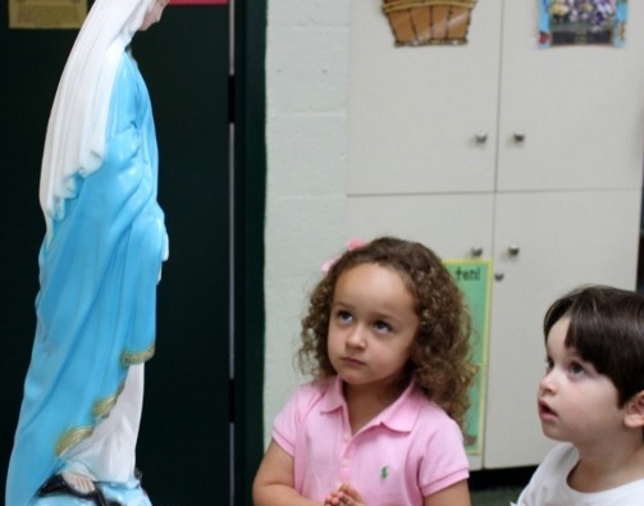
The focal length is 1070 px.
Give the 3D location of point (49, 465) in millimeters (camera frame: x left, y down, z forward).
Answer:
(334, 260, 1300)

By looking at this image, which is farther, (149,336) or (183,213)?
(183,213)

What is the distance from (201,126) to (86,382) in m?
1.41

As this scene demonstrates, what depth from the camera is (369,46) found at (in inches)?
110

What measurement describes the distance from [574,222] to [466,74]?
0.54 meters

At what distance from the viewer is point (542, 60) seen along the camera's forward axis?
2945 millimetres

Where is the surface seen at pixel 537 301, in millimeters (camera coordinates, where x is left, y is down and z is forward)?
(-612, 139, 3055)

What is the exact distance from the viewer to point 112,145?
4.05 ft

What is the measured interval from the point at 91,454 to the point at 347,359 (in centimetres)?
39

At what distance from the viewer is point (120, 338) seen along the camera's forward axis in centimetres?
127

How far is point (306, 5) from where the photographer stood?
256 cm

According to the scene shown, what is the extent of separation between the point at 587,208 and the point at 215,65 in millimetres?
1166

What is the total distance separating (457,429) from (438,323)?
0.53 feet

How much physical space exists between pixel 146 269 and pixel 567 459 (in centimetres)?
65

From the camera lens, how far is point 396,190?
2881 mm

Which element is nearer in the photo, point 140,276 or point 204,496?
point 140,276

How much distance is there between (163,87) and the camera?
257cm

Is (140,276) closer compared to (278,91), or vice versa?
(140,276)

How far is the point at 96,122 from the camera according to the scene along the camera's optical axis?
4.03ft

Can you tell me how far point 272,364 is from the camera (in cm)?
269

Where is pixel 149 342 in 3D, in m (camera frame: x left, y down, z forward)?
(0.21, 0.11, 1.29)
